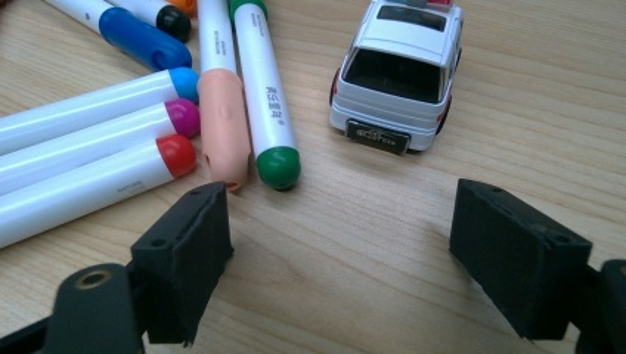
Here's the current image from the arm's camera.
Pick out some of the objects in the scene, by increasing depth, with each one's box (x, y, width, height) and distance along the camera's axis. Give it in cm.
1. orange marker: [198, 0, 53, 190]; 10.5 cm
2. magenta marker: [0, 99, 199, 96]; 10.6 cm
3. magenta marker: [0, 134, 196, 114]; 10.7 cm
4. white toy car: [329, 0, 135, 153]; 10.7 cm
5. green marker: [230, 0, 71, 190]; 10.7 cm
6. dark blue marker: [46, 0, 146, 71]; 13.0 cm

